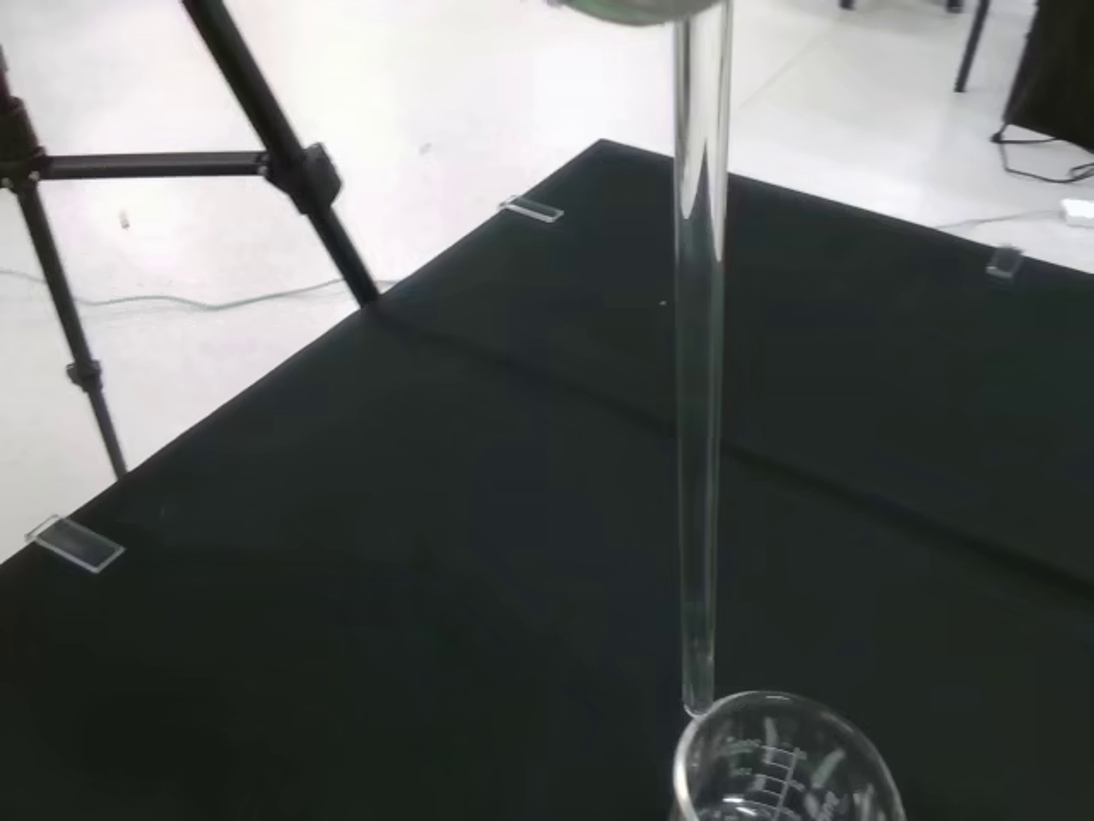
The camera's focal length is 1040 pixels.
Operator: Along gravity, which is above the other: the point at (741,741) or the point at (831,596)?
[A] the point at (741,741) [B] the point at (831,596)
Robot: [A] the point at (741,741)
